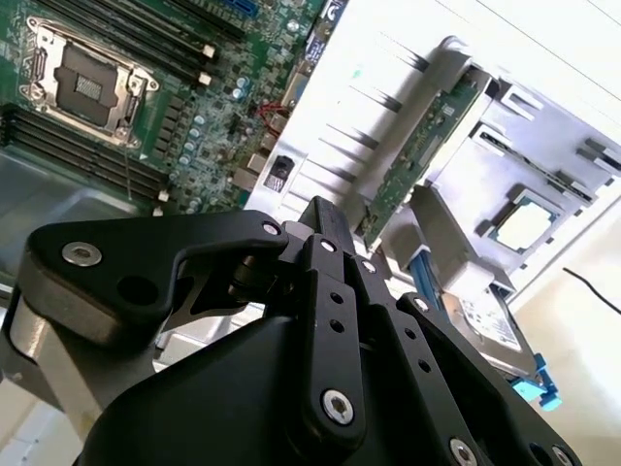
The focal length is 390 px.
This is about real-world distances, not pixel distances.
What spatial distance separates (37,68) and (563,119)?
450 millimetres

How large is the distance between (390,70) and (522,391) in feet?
0.939

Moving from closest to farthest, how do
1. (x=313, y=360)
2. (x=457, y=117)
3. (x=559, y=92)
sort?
(x=313, y=360), (x=457, y=117), (x=559, y=92)

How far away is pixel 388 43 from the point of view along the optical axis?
1.040 feet

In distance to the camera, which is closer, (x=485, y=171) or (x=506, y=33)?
(x=506, y=33)

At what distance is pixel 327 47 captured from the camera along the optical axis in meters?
0.165

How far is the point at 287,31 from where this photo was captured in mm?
294

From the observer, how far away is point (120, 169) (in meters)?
0.353

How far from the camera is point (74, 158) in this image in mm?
347

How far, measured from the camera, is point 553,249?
1.385ft

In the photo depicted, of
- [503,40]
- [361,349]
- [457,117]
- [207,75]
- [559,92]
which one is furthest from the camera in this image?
[559,92]

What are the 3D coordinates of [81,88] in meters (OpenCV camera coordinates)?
(-0.189, -0.119, 0.315)

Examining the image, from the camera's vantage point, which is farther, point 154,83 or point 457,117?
point 154,83

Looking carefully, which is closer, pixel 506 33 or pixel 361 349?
pixel 361 349

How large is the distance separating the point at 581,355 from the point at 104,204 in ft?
6.859

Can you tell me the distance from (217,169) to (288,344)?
0.296 m

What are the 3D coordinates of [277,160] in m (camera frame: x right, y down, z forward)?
(-0.016, -0.036, 0.192)

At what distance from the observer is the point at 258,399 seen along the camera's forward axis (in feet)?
0.213

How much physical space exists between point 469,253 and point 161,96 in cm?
27.3

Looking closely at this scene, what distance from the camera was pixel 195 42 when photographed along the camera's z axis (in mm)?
295

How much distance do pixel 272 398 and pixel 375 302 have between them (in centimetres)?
4.7

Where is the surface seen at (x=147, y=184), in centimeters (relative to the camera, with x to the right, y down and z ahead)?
(-15.2, -4.4, 35.9)

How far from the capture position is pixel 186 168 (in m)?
0.353
